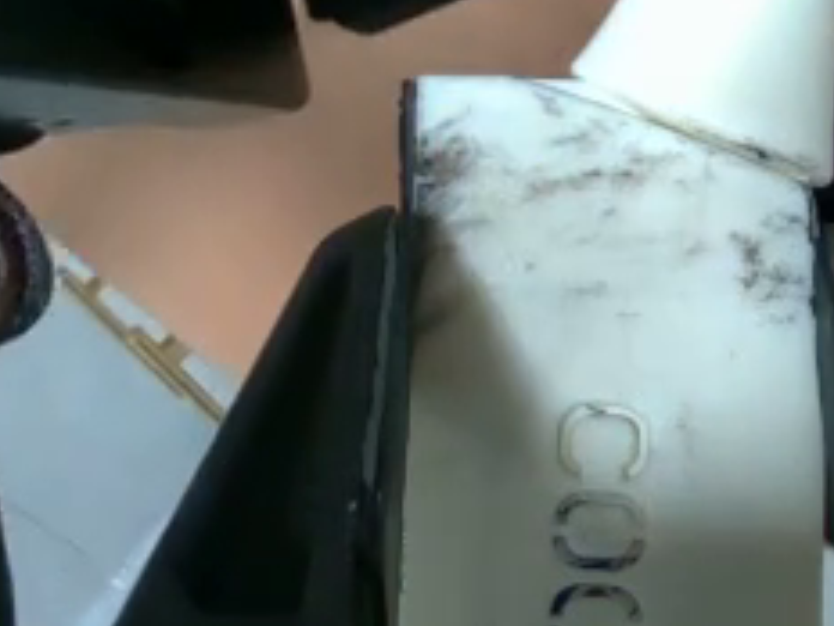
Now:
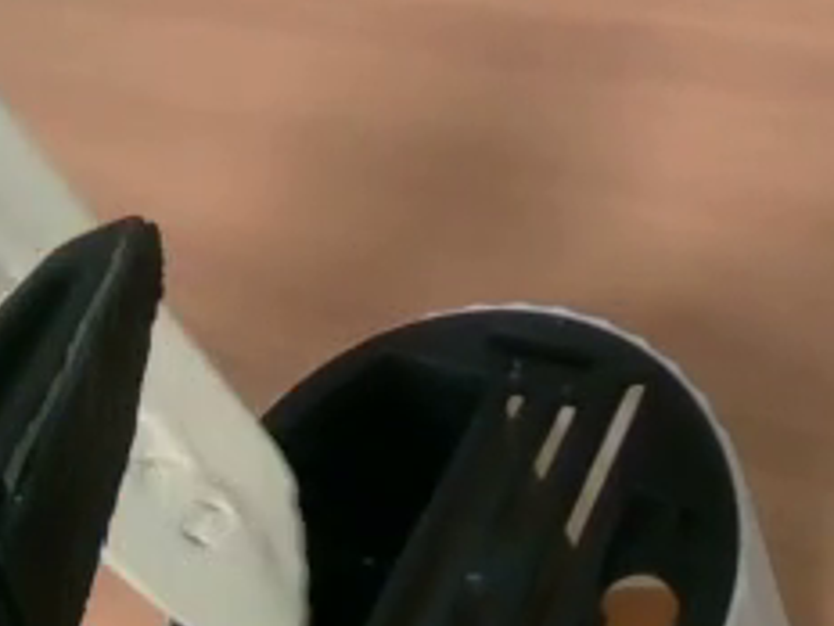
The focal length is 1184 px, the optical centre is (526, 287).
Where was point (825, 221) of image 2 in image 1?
out of view
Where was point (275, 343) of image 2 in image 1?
hidden
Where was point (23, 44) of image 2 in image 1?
out of view
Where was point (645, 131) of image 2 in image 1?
out of view
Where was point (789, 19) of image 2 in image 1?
out of view
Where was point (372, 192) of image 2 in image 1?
out of view
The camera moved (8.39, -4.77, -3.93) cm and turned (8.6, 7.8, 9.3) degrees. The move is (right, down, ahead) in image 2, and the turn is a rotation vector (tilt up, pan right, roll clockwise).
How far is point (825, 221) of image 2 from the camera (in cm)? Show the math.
In image 1: out of view, so can't triangulate
Estimated depth: about 57.4 cm
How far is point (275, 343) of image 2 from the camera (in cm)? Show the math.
In image 1: hidden, so can't triangulate
Estimated depth: about 62.2 cm
